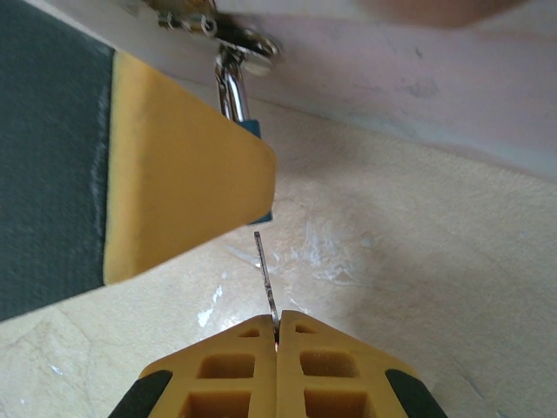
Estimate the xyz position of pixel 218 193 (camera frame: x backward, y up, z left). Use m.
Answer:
(-0.065, 0.002, 0.011)

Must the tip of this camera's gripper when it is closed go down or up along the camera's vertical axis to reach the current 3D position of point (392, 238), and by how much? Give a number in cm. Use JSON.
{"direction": "up", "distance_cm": 2.4}

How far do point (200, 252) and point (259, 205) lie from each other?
0.08 m

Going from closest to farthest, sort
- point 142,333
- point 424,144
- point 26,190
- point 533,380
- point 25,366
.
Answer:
point 26,190 < point 533,380 < point 424,144 < point 142,333 < point 25,366

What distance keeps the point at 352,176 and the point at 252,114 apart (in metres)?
0.05

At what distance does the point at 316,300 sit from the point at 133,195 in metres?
0.08

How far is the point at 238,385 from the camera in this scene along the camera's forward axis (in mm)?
60

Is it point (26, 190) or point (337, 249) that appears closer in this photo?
point (26, 190)

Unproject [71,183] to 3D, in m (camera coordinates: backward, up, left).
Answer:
(-0.048, 0.003, 0.029)

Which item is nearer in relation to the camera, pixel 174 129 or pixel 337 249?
pixel 174 129

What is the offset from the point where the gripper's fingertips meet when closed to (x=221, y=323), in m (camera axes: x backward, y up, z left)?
(-0.043, -0.013, 0.023)

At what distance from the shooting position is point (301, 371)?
0.06 meters

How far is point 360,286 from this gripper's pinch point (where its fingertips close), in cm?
3.3

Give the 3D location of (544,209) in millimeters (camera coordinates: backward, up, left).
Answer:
(-91, -1, -72)

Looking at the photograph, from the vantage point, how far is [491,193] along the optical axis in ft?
0.32

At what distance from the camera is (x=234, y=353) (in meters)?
0.07

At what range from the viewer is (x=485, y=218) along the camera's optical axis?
9.8 cm

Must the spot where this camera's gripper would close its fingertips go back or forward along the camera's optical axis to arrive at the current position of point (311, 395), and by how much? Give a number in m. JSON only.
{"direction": "back", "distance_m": 0.035}

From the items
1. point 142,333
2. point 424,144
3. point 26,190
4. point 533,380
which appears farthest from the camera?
point 142,333

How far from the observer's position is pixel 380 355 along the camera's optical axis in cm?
6.9

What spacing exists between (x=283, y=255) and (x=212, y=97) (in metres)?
0.08

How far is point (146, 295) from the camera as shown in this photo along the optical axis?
161mm

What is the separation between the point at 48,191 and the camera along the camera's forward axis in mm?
47

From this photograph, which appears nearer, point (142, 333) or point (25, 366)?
point (142, 333)

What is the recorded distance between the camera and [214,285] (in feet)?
0.47

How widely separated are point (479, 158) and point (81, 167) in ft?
0.33

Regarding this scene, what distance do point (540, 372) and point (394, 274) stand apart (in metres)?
0.04
